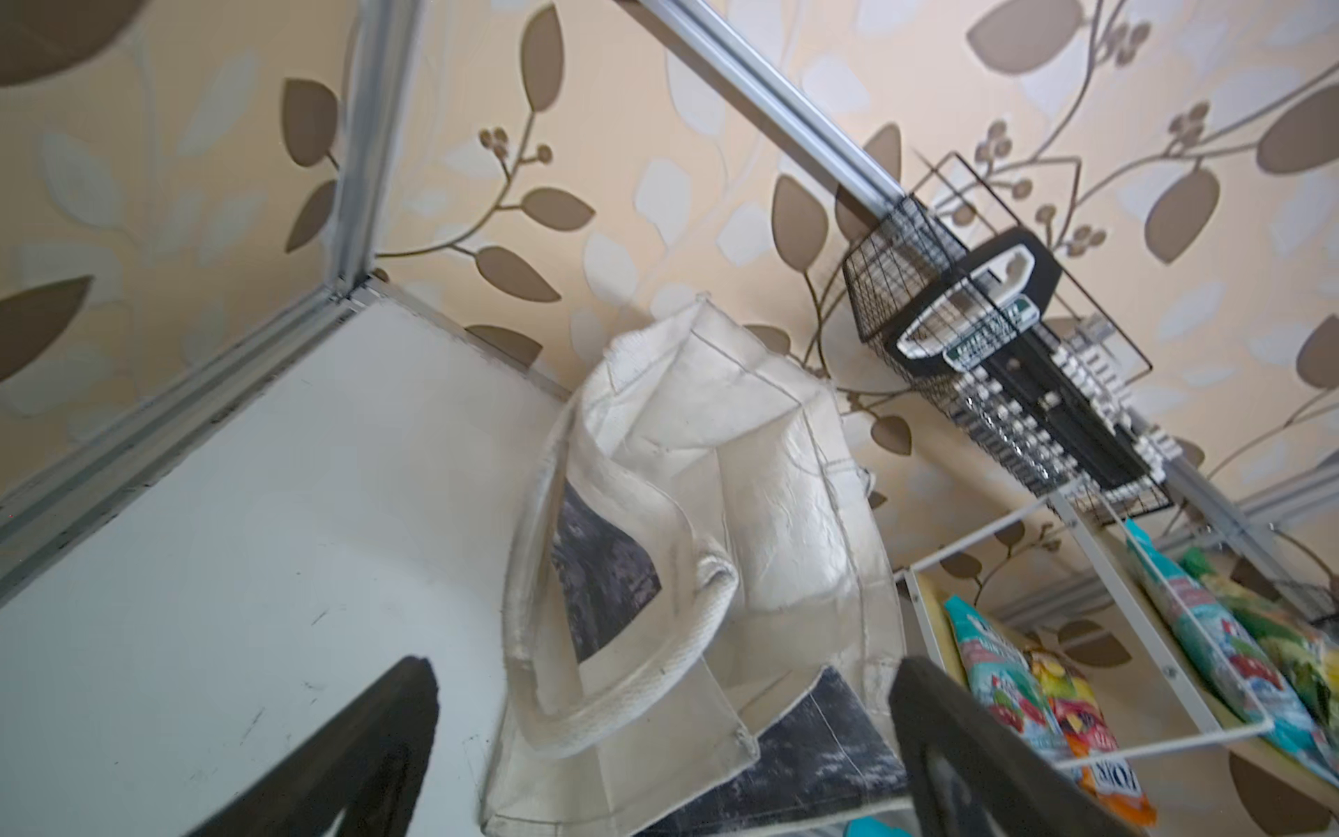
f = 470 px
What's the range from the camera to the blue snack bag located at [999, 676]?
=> 47.7 centimetres
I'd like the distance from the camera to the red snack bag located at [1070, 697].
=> 53.8 centimetres
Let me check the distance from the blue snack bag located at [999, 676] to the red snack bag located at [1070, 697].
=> 15.1 centimetres
